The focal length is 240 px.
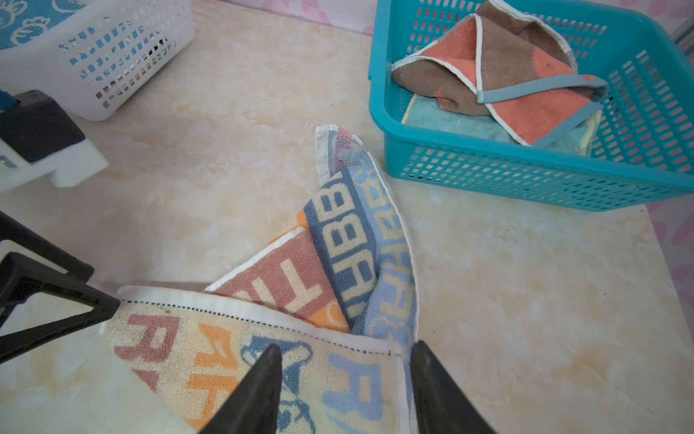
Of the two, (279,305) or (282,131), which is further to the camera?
(282,131)

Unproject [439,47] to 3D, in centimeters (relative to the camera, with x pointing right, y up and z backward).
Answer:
(13.3, 22.3, -34.2)

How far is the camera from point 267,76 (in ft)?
1.180

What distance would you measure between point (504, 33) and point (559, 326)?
0.323m

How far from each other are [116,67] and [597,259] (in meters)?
0.593

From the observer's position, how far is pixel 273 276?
0.765 ft

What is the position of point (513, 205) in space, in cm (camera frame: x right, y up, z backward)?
(21.0, 1.3, -30.3)

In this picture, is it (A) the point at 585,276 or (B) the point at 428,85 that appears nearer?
(A) the point at 585,276

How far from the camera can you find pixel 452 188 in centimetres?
30.6

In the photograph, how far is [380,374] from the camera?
201 millimetres

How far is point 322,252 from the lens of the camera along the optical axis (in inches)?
10.01

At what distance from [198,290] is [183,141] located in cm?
17.9

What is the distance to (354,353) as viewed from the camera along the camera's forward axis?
8.15 inches

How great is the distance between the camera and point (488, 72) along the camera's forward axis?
31.4 cm

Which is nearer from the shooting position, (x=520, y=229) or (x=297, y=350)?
(x=297, y=350)

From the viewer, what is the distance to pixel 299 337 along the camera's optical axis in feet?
0.692

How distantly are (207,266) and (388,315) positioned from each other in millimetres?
184
